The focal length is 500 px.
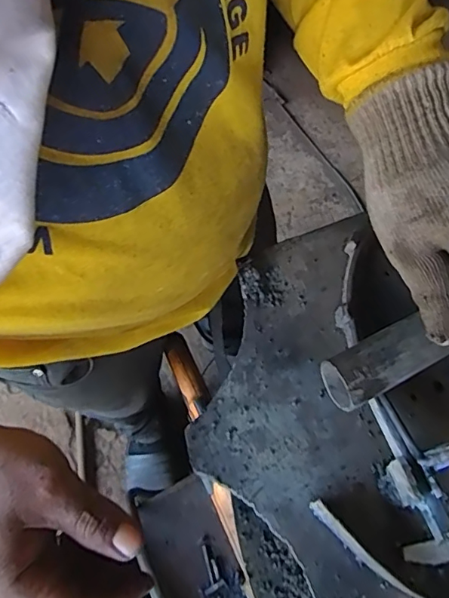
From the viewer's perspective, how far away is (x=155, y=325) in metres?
0.407

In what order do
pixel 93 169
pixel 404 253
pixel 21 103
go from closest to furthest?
pixel 21 103 → pixel 93 169 → pixel 404 253

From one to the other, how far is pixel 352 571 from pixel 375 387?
0.336 ft

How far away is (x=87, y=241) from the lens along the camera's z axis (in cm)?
24.5

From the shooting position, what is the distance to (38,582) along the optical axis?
0.898ft

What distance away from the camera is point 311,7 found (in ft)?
0.826

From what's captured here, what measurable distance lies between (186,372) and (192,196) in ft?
1.340

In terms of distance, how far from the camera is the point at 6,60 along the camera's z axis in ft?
0.455

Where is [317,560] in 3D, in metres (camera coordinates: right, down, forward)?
(0.054, 0.147, 0.307)

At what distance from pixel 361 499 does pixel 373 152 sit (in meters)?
0.209

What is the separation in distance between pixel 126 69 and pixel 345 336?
0.237 m

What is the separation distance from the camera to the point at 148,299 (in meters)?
0.303

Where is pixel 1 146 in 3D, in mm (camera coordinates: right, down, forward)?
(-68, -47, 152)

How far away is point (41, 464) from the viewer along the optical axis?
285 mm

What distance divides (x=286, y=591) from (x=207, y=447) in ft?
0.305

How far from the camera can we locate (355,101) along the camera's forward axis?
0.247 m

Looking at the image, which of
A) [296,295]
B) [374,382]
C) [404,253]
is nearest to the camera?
[404,253]

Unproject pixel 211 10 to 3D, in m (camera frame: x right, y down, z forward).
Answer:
(-0.006, -0.124, 0.202)

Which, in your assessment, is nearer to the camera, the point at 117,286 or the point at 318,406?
the point at 117,286

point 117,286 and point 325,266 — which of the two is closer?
point 117,286

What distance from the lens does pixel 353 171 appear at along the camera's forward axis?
1.491 metres

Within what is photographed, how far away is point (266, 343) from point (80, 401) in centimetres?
24.1

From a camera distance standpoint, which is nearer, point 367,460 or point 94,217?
point 94,217
